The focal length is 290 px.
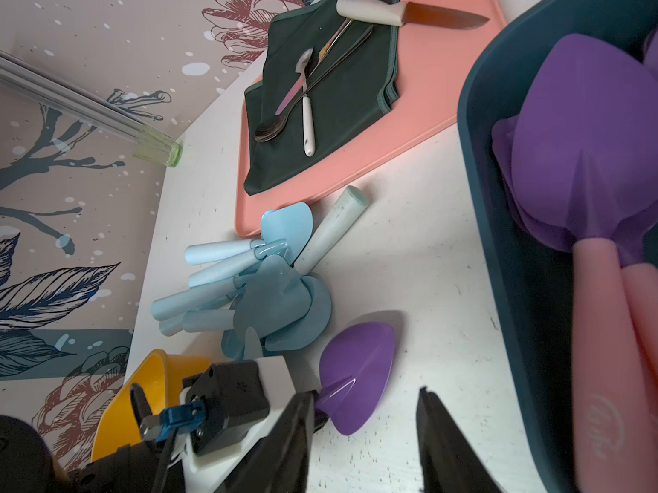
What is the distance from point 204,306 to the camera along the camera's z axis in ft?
1.194

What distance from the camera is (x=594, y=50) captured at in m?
0.139

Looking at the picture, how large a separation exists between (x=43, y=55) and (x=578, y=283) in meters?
0.944

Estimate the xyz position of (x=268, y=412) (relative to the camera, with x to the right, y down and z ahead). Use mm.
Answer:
(-30, 79, 152)

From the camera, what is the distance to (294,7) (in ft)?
1.678

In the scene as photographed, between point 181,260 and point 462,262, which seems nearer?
point 462,262

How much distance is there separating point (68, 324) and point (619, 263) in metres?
0.868

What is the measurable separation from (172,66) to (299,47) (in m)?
0.371

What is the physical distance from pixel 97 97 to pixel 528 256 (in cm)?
93.2

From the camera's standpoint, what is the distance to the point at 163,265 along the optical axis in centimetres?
63.4

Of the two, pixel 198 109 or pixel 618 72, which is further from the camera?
pixel 198 109

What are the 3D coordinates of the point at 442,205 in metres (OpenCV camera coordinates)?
(0.095, -0.032, 0.228)

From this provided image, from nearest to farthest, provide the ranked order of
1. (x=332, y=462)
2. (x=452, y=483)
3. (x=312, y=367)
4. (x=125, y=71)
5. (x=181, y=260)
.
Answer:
(x=452, y=483)
(x=332, y=462)
(x=312, y=367)
(x=181, y=260)
(x=125, y=71)

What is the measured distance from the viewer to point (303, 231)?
31.0cm

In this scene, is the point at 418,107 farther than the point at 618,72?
Yes

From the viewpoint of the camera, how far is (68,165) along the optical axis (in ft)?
2.314

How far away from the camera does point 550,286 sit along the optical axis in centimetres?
15.6

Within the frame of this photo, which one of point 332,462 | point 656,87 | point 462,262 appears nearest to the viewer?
point 656,87

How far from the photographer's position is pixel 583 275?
0.124 meters

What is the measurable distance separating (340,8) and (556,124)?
307 millimetres

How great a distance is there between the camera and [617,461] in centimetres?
9.4

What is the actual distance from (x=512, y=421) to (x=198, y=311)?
33.0 cm

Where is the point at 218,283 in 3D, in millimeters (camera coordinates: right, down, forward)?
(-131, 41, 364)
